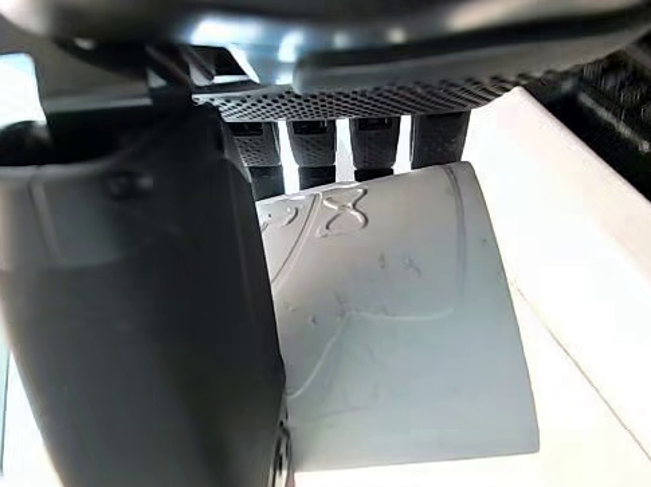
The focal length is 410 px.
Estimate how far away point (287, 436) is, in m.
0.08
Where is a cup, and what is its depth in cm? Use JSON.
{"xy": [395, 315], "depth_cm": 9.0}
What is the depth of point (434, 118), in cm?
12.4
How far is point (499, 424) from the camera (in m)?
0.08
